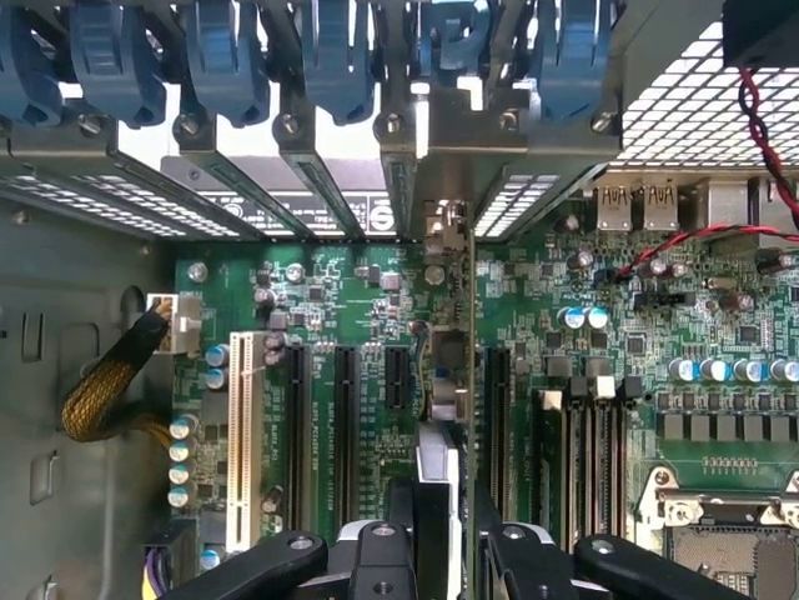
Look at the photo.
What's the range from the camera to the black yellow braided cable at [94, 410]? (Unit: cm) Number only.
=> 14.1
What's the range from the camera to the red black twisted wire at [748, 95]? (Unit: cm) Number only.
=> 8.9
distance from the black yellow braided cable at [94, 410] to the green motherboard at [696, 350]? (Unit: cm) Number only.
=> 22.0
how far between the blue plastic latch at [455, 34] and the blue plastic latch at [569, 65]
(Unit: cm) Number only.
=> 2.1
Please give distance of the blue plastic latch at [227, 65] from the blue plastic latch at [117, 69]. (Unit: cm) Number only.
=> 2.0
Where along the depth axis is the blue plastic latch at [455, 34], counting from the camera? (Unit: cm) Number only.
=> 8.7
